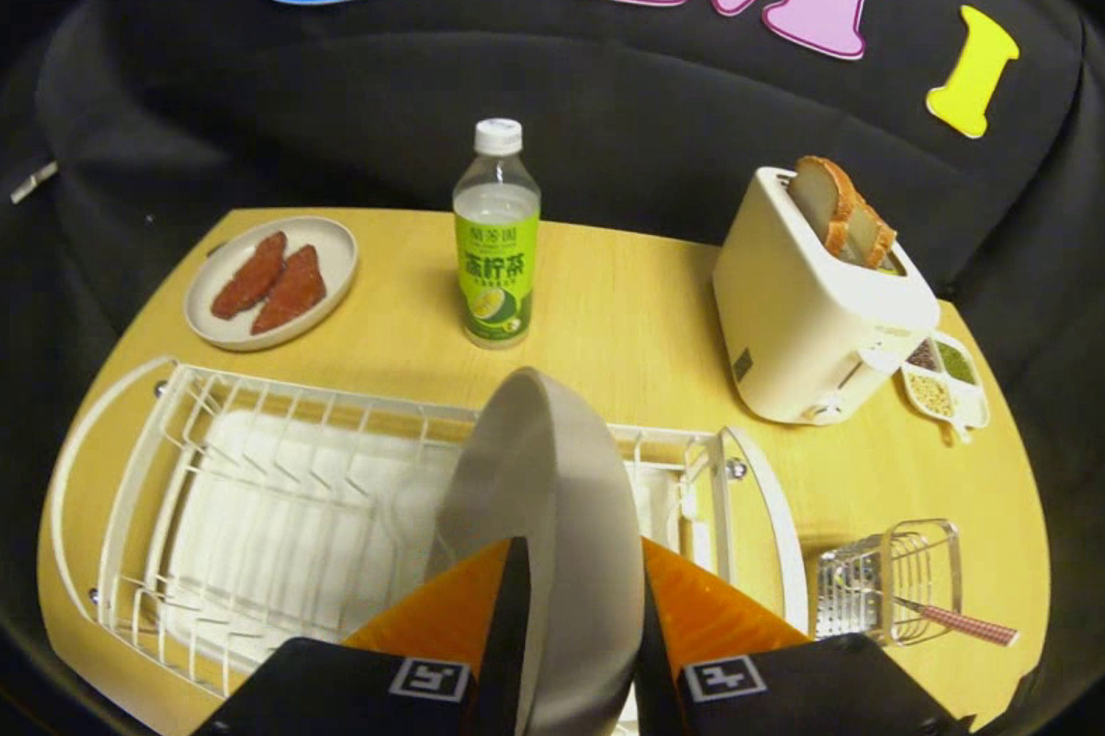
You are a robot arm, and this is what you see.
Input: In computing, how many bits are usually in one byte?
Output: Eight
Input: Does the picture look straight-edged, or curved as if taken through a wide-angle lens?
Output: Curved, like a wide-angle lens
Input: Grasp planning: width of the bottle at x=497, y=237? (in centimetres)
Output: about 5.5 cm
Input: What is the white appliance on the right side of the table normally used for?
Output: Toasting bread
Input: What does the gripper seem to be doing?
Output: It is holding a pale dish over a white wire rack, perhaps to put it in or take it out.
